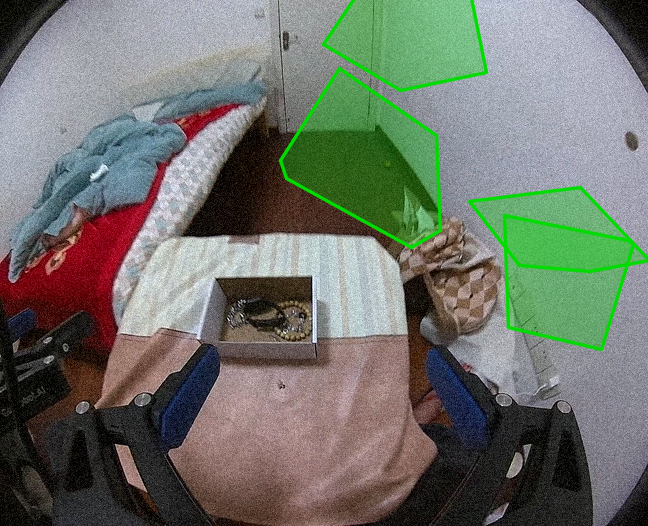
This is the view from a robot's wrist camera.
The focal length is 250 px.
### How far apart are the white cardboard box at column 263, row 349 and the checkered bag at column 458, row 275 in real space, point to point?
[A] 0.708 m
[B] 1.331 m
A

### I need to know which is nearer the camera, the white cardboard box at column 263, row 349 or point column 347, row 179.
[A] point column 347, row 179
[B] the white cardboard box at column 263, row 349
B

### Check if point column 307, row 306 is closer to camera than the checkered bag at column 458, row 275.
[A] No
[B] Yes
B

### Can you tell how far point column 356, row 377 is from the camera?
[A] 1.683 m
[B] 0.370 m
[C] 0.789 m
B

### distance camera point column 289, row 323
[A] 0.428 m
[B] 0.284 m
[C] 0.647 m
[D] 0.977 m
A

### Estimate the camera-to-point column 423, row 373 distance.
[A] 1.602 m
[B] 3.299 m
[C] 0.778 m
C

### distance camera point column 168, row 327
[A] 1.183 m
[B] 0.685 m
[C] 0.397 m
C

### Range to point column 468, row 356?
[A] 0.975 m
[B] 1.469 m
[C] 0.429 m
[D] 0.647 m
D

